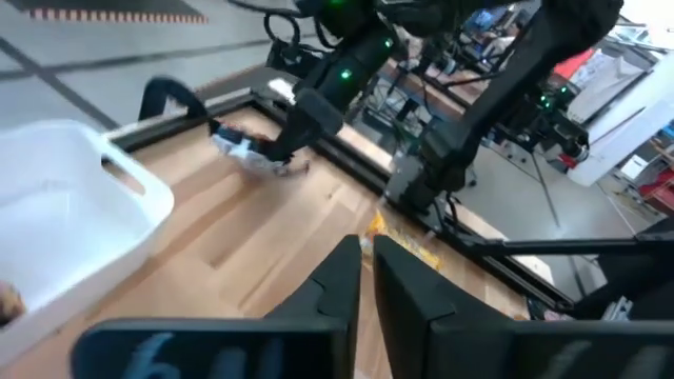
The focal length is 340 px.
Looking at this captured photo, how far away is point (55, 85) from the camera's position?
1.657 metres

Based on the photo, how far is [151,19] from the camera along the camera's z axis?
103.62 inches

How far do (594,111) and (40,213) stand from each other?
6.020m

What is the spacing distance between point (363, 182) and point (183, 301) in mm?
393

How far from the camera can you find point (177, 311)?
0.320 m

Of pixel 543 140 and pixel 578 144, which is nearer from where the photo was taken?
pixel 578 144

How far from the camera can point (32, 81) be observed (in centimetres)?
160.2

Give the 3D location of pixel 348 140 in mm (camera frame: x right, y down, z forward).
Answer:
(19, -112, 739)

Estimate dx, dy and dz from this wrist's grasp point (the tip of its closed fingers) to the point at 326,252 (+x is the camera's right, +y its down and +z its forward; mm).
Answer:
(-27, 64, 365)

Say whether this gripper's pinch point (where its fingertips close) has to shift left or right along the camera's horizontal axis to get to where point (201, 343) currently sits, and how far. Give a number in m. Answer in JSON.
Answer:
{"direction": "left", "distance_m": 0.024}

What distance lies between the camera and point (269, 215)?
0.471 m

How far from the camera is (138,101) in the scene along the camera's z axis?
1863 mm

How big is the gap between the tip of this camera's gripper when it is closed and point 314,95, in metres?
0.266

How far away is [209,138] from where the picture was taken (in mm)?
528

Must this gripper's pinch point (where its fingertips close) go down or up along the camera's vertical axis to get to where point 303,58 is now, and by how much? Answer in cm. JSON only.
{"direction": "up", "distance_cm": 17.1}

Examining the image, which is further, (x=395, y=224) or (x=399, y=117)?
(x=399, y=117)

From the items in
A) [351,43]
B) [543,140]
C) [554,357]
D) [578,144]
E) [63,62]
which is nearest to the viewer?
[554,357]

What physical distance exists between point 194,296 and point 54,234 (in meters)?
0.139

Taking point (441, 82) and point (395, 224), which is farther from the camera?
point (441, 82)

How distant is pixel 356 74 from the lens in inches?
15.01

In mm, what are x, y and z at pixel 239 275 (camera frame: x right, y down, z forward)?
(-111, 93, 381)

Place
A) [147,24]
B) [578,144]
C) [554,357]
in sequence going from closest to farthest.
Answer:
1. [554,357]
2. [578,144]
3. [147,24]

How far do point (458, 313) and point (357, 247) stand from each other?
0.038 m

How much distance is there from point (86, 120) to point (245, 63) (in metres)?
1.561

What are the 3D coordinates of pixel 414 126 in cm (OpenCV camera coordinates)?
(66.4, -57.9, 301.3)

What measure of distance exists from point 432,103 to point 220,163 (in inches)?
48.72

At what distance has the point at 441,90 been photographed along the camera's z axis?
1.596 metres
